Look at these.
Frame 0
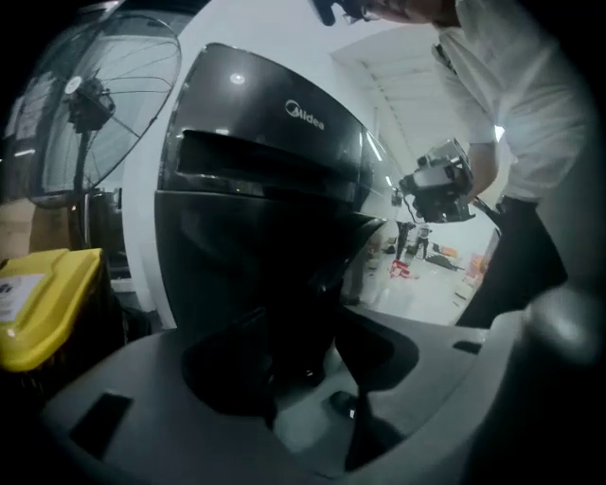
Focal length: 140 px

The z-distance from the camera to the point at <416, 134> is 213 cm.
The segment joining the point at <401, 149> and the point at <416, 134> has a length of 61 cm.
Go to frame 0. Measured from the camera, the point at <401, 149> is 274 cm away.
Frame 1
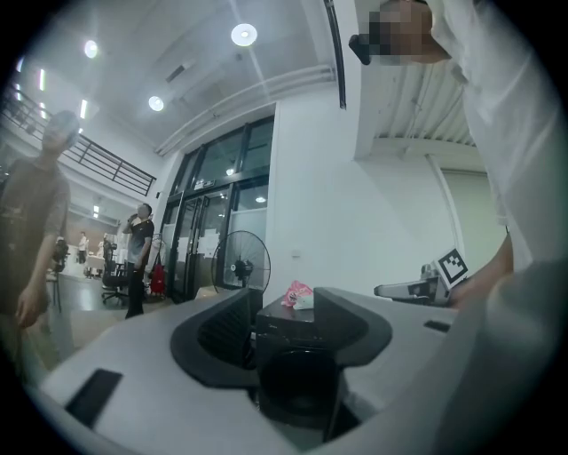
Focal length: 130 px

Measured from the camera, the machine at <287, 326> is 57 cm away.
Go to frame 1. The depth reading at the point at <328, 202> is 151 cm.
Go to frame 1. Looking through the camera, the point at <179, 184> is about 323 cm away.
